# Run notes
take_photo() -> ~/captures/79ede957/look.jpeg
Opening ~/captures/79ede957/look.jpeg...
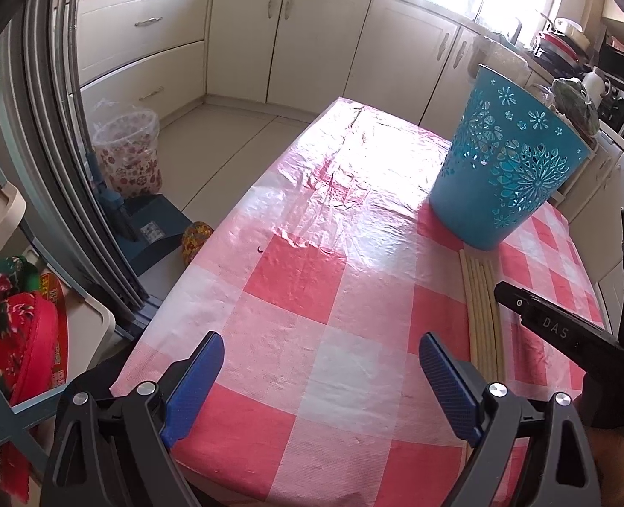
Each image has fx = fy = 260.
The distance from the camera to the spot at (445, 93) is 0.86 metres.
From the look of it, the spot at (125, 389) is 0.10 metres from the camera.
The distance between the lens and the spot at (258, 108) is 1.17 metres.
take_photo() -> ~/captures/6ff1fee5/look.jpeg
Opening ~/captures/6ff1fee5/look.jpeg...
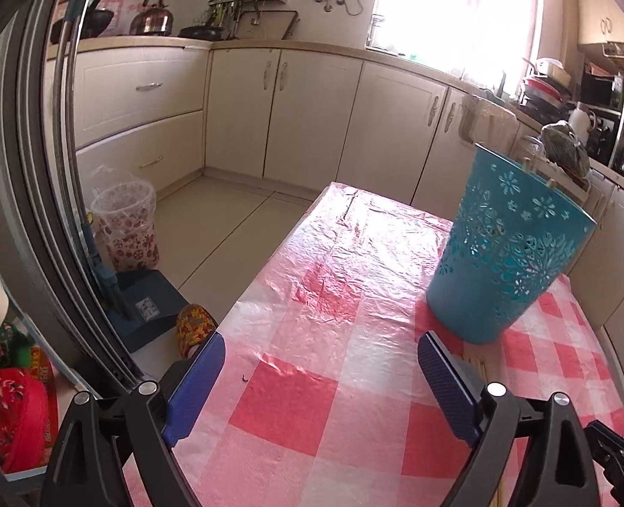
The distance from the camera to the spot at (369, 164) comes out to 1.10 metres.
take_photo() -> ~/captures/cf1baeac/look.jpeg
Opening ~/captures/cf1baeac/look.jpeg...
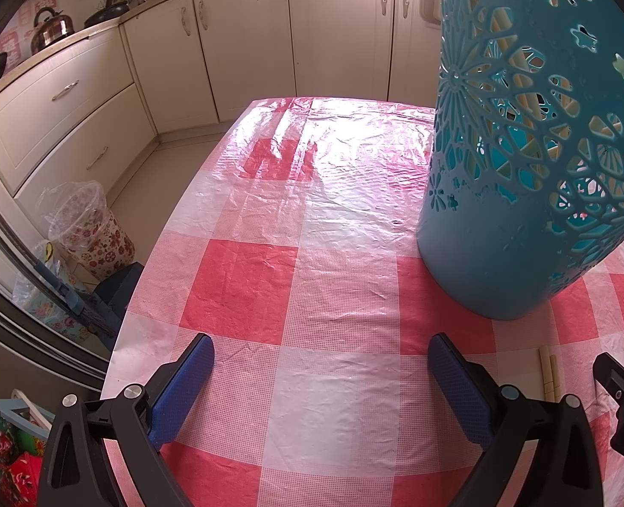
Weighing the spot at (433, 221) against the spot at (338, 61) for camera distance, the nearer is the spot at (433, 221).
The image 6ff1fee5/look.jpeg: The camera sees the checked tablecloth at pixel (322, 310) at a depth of 0.21 metres.
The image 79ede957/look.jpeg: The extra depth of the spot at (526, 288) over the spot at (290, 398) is 0.09 metres.
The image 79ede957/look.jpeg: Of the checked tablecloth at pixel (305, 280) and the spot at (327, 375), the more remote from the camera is the checked tablecloth at pixel (305, 280).
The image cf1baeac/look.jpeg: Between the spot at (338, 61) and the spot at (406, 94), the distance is 0.30 metres.
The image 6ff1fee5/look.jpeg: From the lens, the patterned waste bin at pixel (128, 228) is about 0.61 metres away.
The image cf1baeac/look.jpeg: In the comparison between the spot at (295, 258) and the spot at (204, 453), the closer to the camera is the spot at (204, 453).
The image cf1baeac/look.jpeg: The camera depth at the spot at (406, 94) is 0.86 metres.
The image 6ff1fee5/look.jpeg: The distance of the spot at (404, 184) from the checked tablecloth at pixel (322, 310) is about 1.05 metres.
